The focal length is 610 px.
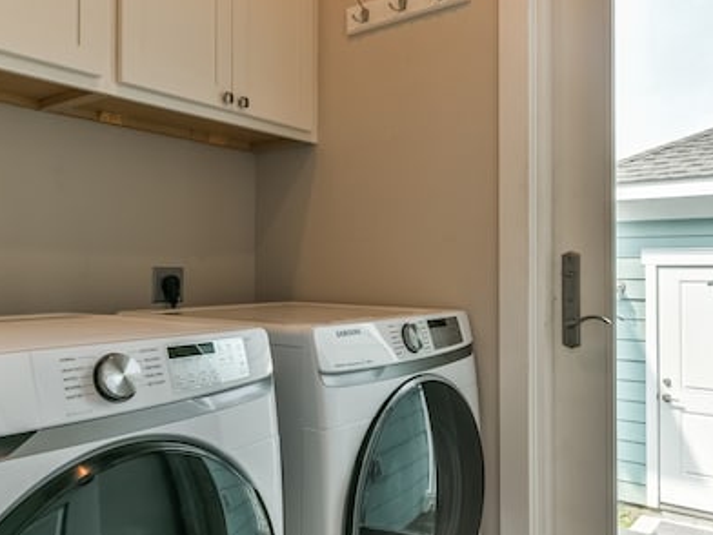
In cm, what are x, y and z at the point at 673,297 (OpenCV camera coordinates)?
(77, 7, 147)

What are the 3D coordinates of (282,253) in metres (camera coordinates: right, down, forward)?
(-0.25, -0.05, 2.09)

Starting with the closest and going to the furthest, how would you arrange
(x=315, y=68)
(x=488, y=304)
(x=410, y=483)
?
(x=410, y=483) → (x=488, y=304) → (x=315, y=68)

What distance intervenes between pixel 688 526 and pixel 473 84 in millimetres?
1241

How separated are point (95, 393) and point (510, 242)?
1093 millimetres

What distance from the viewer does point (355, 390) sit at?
1.19 m

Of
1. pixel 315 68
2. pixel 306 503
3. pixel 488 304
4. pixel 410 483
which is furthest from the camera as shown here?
pixel 315 68

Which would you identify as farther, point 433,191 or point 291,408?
point 433,191

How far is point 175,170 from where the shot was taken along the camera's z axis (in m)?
1.92

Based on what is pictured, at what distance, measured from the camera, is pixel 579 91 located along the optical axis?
5.20 ft

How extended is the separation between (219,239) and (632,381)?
51.8 inches

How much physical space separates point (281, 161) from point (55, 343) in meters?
1.36

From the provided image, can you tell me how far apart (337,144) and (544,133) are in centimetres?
66

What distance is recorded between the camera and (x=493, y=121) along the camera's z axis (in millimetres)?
1635

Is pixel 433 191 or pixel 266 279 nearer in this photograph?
pixel 433 191

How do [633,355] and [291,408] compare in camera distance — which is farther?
[633,355]

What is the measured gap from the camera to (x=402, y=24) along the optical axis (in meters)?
1.82

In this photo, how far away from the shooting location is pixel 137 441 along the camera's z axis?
840mm

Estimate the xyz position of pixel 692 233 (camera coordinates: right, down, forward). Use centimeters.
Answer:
(80, -8, 145)

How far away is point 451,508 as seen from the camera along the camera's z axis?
4.90 feet

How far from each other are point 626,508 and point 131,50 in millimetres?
1639

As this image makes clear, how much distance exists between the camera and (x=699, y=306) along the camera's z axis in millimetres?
1445

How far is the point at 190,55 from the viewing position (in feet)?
5.19
